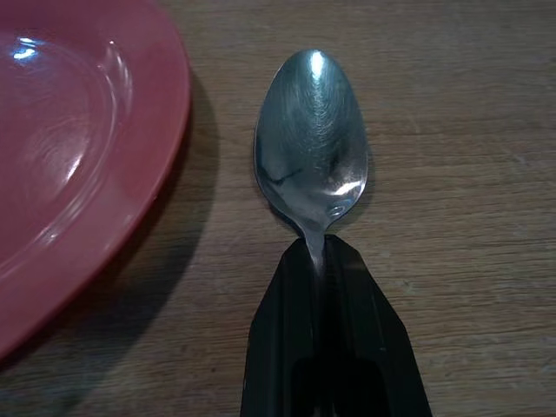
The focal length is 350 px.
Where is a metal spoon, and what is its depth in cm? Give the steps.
Position in the image: (311, 147)
Edge pixels: (254, 163), (367, 163)
Span in the image = 367 - 254 = 113 px
Actual span: about 3.4 cm
Distance = focal length * actual span / span in the image = 350 * 3.4 / 113 = 10.5 cm
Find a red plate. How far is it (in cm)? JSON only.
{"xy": [95, 73], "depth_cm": 13.0}
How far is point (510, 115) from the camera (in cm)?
13.3
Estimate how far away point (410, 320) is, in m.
0.095
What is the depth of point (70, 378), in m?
0.084
